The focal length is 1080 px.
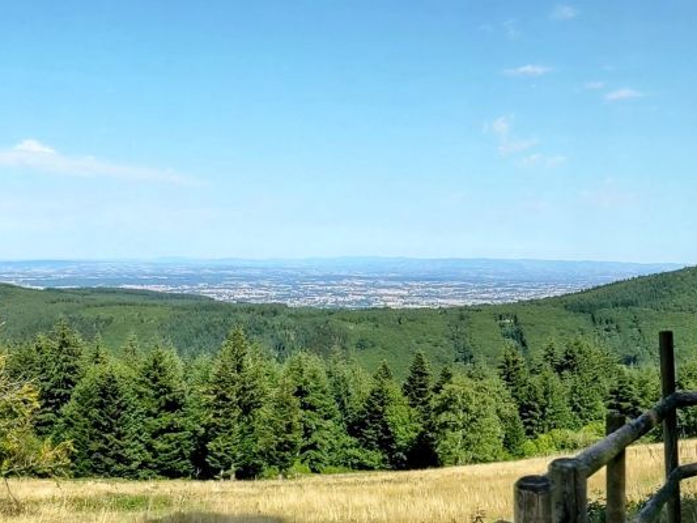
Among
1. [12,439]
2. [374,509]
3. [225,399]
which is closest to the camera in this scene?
[374,509]

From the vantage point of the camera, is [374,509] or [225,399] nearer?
[374,509]

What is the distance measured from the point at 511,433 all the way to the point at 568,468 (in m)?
71.7

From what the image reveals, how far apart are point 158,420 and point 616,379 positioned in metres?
37.2

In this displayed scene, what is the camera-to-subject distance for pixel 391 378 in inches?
2682

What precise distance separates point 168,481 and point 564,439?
44.5 m

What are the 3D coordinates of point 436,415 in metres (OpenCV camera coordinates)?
(5.25, 9.43, 66.23)

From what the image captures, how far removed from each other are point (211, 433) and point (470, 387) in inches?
772

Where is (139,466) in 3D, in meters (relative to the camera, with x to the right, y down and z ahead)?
(-11.24, 10.90, 56.92)

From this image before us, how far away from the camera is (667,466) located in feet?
29.7

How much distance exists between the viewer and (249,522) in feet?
50.9

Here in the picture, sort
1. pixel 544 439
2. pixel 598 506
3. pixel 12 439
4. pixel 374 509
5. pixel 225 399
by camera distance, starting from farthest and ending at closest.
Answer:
pixel 544 439
pixel 225 399
pixel 12 439
pixel 374 509
pixel 598 506

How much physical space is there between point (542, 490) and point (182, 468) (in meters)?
56.0

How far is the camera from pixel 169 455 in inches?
2265

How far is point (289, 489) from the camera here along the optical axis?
82.3ft

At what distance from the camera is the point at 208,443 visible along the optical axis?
190ft

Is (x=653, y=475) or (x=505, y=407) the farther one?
(x=505, y=407)

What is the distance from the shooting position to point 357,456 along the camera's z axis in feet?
214

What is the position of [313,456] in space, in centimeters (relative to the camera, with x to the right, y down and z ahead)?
(-215, 1128, 6206)

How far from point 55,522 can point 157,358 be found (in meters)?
45.4

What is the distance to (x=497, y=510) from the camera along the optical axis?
44.6ft

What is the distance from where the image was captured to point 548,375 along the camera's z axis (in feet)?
257

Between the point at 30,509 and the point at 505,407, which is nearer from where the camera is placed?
the point at 30,509
